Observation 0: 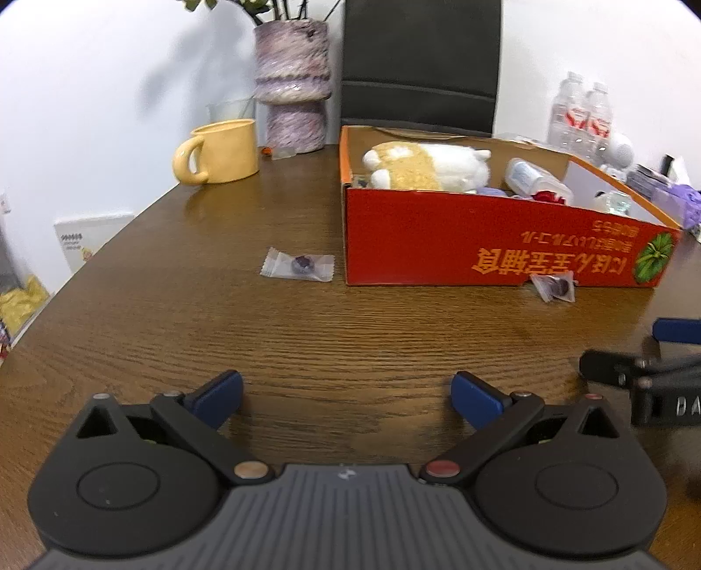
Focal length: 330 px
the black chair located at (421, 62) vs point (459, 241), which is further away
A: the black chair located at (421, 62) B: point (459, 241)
A
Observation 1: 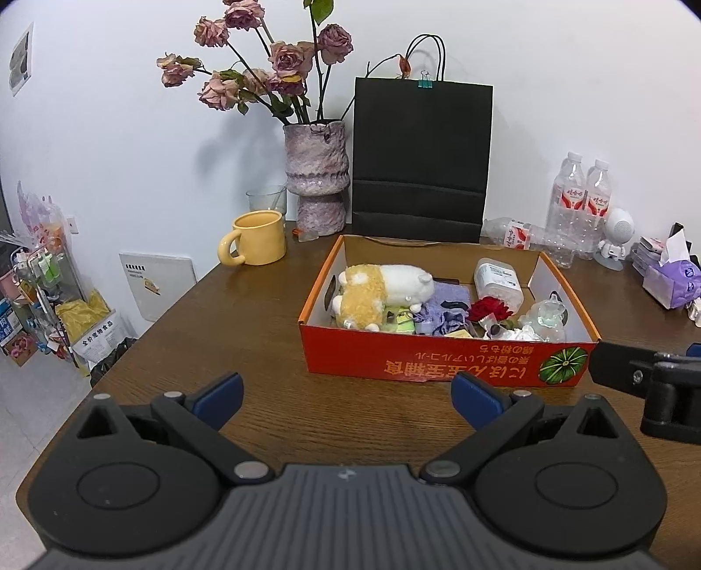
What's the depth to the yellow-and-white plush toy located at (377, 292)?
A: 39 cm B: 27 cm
A
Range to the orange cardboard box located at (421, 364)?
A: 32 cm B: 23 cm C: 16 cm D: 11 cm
A
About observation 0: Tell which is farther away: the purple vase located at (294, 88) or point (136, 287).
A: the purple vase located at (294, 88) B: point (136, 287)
A
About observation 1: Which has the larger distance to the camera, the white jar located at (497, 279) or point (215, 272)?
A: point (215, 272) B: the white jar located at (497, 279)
A
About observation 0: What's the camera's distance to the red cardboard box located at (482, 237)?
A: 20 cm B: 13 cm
A
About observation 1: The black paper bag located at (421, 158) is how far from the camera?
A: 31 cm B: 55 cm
B
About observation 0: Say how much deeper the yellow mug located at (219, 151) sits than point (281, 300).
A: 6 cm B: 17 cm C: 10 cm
B
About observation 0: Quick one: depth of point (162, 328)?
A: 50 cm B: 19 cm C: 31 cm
B
